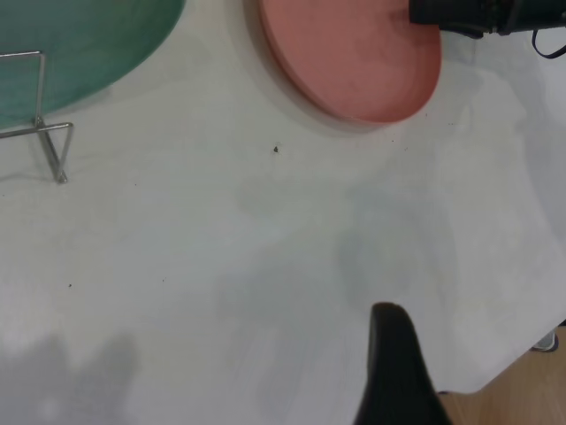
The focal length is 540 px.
- Which is nearer to us in this shot, the point at <455, 121> or the point at <276, 286>?
1. the point at <455, 121>
2. the point at <276, 286>
- 2
- depth from camera for the pink plate at <346, 53>
1. 31.5 centimeters
2. 20.6 centimeters
3. 48.3 centimeters
- 3
- What's the z-distance of the point at <281, 218> from the camera?
1. 21.2 centimeters
2. 42.2 centimeters
- 2
- Camera-to-point at <498, 252> range?
1. 55.2 centimeters
2. 81.4 centimeters
3. 176.9 centimeters
4. 120.0 centimeters
- 1
